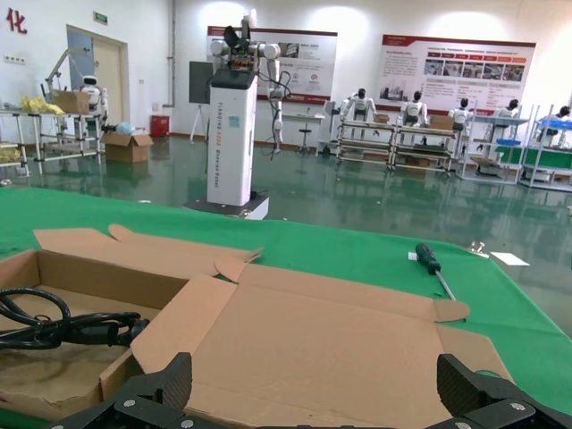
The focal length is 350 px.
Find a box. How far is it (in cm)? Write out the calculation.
Position in the image: (123, 147)
Opposite edges: (106, 146), (148, 149)
Size in the image = √((148 − 106)² + (149 − 146)²) = 42 px
Real size ≈ 61.0 cm
Depth = focal length × real size / size in the image = 350 × 61.0 / 42 = 508.3 cm
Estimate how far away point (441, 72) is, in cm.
603.0
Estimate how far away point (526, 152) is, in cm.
522.4
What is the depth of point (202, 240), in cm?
68.5
